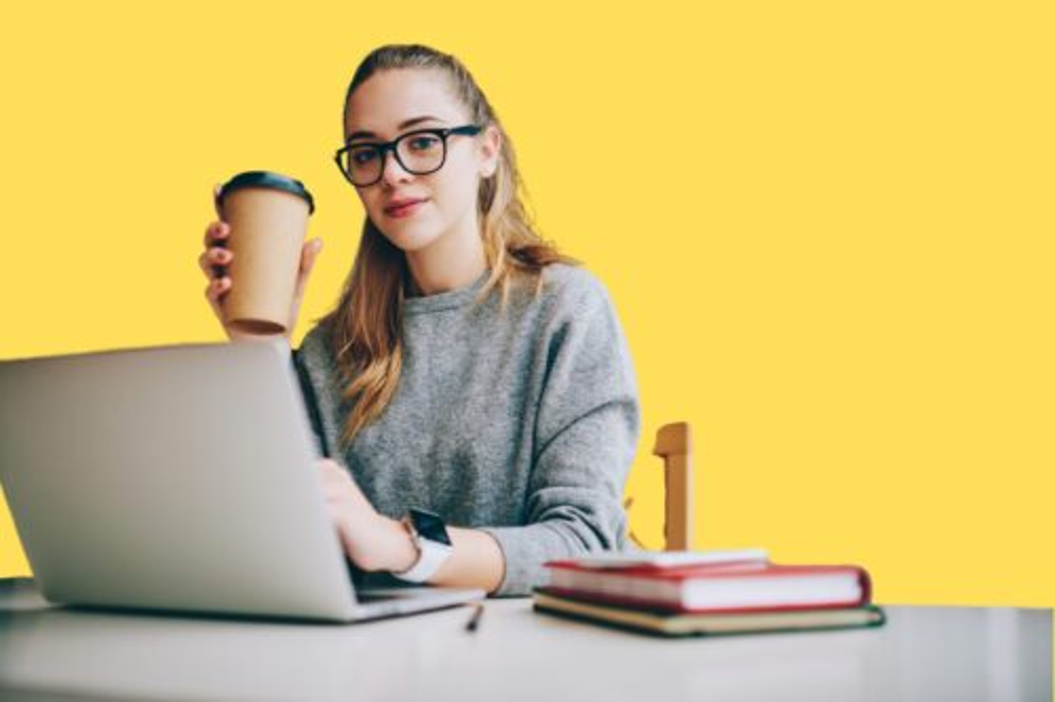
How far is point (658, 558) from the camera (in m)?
0.915
